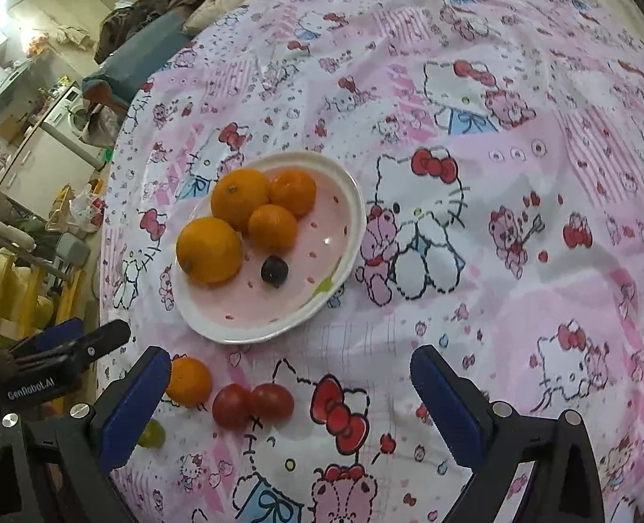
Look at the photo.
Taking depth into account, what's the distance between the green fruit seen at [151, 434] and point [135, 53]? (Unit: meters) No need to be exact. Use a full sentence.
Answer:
The estimated distance from point [135, 53] to the green fruit seen at [151, 434] is 0.67 m.
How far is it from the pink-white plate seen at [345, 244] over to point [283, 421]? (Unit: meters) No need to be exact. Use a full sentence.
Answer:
Measured point to point, the pink-white plate seen at [345, 244] and point [283, 421] are 0.14 m apart.
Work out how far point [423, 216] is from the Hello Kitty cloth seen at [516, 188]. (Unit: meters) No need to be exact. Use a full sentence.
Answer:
Point [423, 216] and the Hello Kitty cloth seen at [516, 188] are 0.08 m apart.
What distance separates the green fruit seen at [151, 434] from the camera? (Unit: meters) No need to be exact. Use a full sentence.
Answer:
The green fruit seen at [151, 434] lies at roughly 0.20 m from the camera.
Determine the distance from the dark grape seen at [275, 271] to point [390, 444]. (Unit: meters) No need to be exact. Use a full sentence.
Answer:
The vector from the dark grape seen at [275, 271] to point [390, 444] has a length of 0.16 m.
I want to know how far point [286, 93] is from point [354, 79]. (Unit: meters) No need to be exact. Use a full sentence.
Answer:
Measured point to point, point [286, 93] and point [354, 79] are 0.09 m apart.
